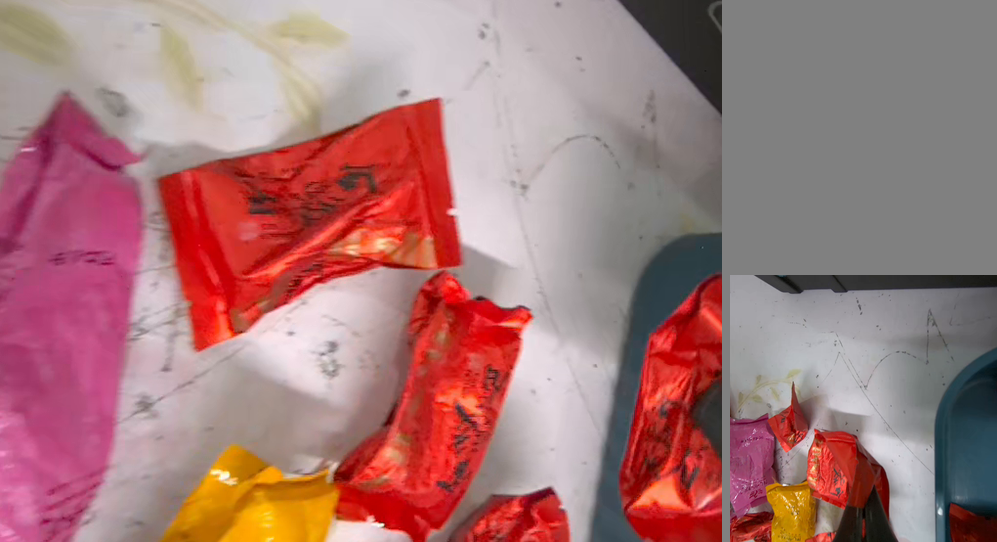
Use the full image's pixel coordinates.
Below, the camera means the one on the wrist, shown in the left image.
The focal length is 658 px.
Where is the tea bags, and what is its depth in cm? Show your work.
Position in the image: (310, 219)
Edge pixels: (176, 265), (451, 183)
Size in pixels = sqrt((451 - 176)**2 + (265 - 183)**2) = 287 px
Real size ~ 9.1 cm
Distance from the camera = focal length * real size / size in pixels = 658 * 9.1 / 287 = 20.9 cm
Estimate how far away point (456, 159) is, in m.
0.276
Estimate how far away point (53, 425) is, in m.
0.158
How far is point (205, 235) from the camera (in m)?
0.209
